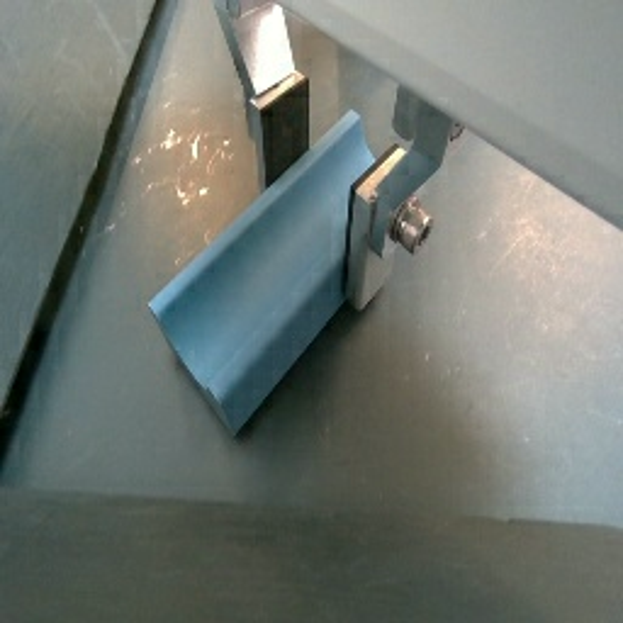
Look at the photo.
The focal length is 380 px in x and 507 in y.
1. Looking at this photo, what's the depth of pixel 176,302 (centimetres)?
12.1 centimeters.
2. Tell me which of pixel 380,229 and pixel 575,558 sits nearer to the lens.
Pixel 575,558.
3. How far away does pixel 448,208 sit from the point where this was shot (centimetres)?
16.6 centimeters.
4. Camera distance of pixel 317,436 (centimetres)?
12.6 centimeters.
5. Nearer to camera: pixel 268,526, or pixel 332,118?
Pixel 268,526.
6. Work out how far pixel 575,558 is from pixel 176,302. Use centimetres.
12.1 centimeters.
